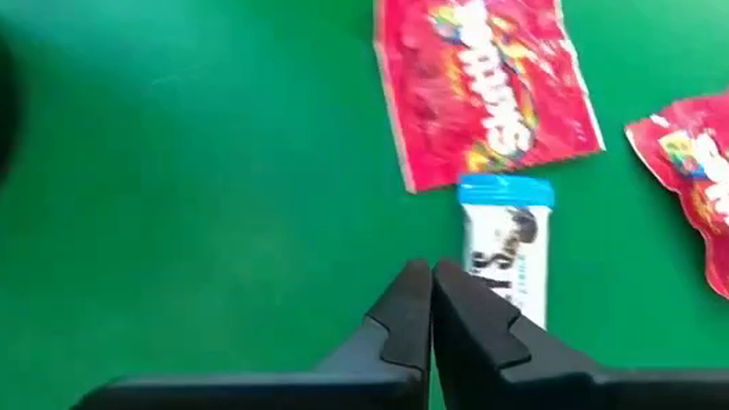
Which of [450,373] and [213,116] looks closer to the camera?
[450,373]

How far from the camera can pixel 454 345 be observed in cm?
7.8

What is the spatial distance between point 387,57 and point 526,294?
0.332ft

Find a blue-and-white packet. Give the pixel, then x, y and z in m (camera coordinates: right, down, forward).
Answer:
[500, 242], at (0.049, 0.013, 0.158)

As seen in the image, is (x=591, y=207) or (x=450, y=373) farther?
(x=591, y=207)

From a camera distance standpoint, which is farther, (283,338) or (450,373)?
(283,338)

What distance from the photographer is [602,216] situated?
160 mm

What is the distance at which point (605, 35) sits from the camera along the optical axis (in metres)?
0.166

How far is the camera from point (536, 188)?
158 millimetres

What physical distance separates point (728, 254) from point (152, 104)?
0.216 m

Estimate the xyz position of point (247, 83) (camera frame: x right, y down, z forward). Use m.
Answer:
(-0.044, -0.046, 0.173)

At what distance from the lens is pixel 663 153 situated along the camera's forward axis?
156mm

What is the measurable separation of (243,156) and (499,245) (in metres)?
0.099

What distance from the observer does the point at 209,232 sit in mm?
167

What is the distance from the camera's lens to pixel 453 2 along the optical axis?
0.165 meters

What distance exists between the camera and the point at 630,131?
162 mm

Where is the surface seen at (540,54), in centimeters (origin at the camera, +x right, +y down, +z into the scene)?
(6.5, -5.6, 16.1)

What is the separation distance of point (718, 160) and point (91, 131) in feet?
0.750
